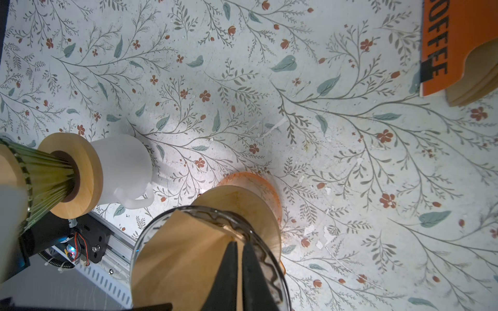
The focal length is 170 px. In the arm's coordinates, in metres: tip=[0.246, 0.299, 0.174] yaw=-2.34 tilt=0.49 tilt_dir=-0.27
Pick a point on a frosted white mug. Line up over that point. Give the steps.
Frosted white mug: pixel (121, 161)
Going straight down, the gripper lands at: (265, 185)
Error right in the image ≈ -0.191 m
Error up in the image ≈ 0.032 m
Image right, in the arm's axes = (cos(yaw), sin(yaw)) = (cos(-2.34), sin(-2.34)) = (-0.696, -0.718)
Image up, in the arm's axes = (-sin(yaw), cos(yaw)) = (0.718, -0.696)
Move = error right × image right + error up × image up = -0.191 × (-0.696, -0.718) + 0.032 × (0.718, -0.696) = (0.156, 0.115) m
New position = tip + move = (0.246, 0.299) + (0.156, 0.115) = (0.402, 0.414) m
Length of the move = √(0.156² + 0.115²) = 0.194 m
Lined up before the move (within 0.02 m)? 0.194 ≥ 0.02, so no
